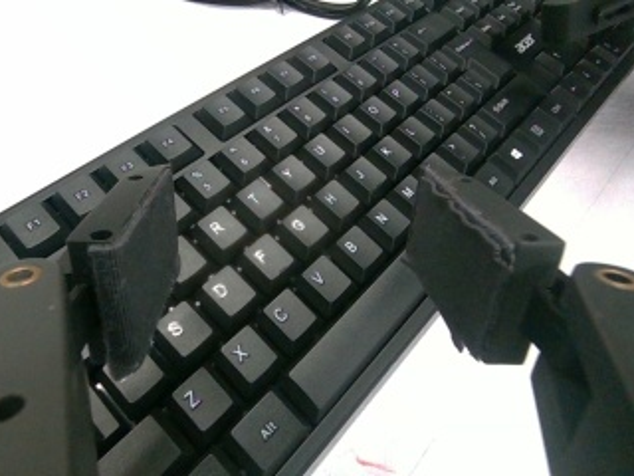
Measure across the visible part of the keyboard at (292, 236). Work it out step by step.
True span: about 13.1 cm
Endpoints: (212, 94), (375, 382)
Span in the image = sqrt((375 - 212)^2 + (382 - 94)^2) = 331 px
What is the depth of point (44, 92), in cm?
19.5
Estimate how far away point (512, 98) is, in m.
0.214
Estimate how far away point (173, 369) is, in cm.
12.9
